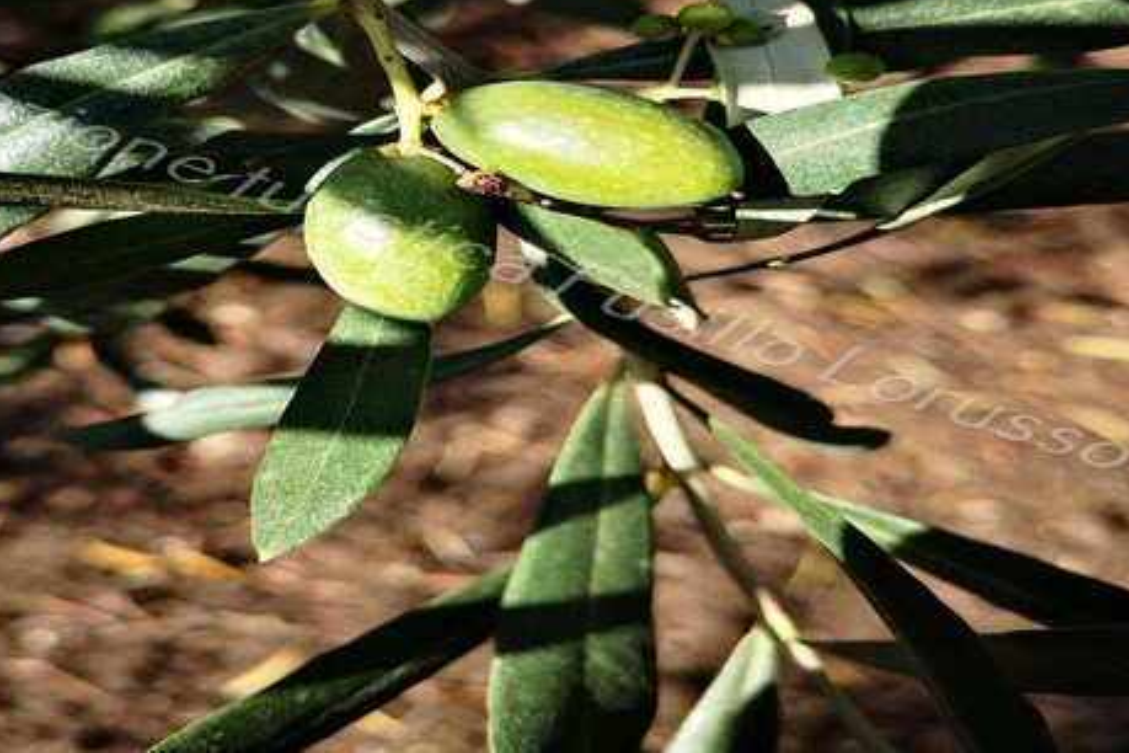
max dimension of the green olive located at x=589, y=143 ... 2.0 centimetres
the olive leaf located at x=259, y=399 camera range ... 29.1 centimetres
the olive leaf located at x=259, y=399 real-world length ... 5.4 centimetres
